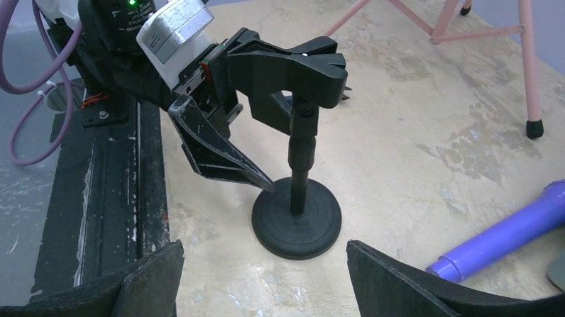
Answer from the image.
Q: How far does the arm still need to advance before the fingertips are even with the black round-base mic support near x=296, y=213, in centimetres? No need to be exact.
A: ~15 centimetres
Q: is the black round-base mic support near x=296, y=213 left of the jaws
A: No
